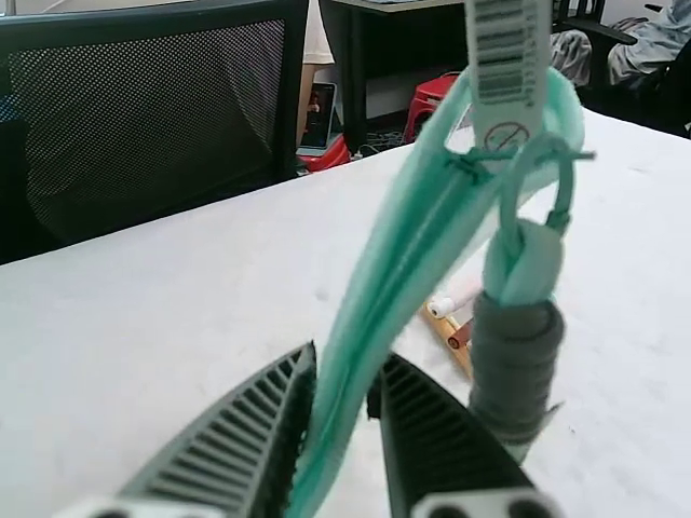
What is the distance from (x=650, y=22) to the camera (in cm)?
154.6

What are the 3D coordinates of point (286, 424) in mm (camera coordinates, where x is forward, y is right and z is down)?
(104, -13, 35)

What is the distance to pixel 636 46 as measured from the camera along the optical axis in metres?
1.50

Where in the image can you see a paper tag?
(505, 50)

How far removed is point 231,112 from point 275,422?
2.002ft

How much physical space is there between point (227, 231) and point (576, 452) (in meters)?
0.34

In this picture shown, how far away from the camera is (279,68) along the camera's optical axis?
63.8 centimetres

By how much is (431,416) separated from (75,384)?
0.29 metres

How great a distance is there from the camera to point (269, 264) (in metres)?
0.42

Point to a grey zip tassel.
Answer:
[516,360]

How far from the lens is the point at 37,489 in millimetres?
259

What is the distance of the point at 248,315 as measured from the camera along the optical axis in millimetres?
369

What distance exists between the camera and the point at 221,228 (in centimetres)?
47.6

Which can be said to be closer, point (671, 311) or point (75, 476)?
point (75, 476)

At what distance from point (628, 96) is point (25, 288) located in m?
1.71

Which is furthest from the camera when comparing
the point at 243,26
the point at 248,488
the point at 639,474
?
the point at 243,26

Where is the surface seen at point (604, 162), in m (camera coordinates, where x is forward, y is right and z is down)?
(0.564, 0.297, -0.113)

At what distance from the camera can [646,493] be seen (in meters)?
0.24

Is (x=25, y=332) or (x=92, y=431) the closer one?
(x=92, y=431)
